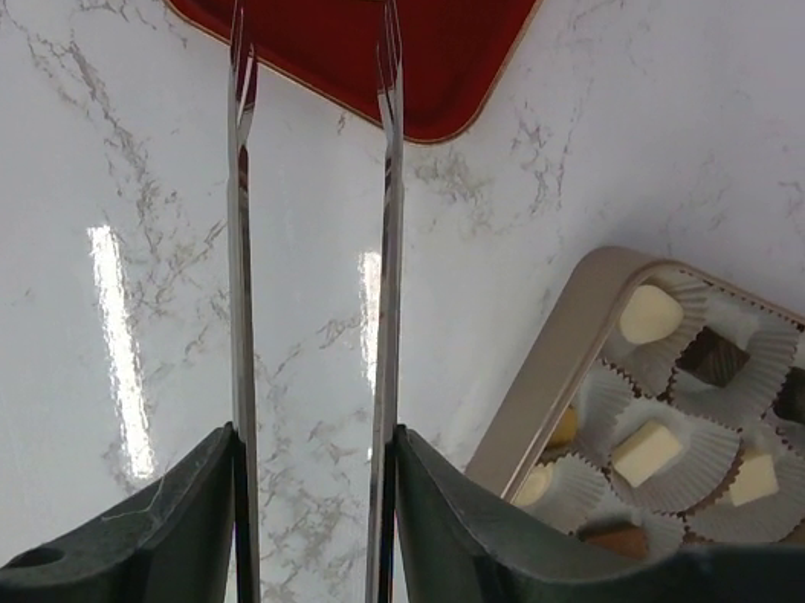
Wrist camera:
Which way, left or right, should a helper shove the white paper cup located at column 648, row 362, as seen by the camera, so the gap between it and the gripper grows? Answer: right
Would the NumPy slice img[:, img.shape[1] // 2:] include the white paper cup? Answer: yes
